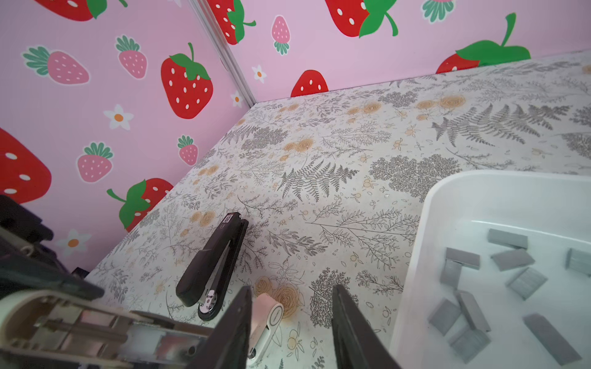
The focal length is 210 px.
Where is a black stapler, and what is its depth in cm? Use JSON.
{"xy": [204, 282], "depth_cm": 28.2}
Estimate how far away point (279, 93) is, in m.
0.782
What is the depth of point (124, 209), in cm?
58.3
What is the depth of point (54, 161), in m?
0.472
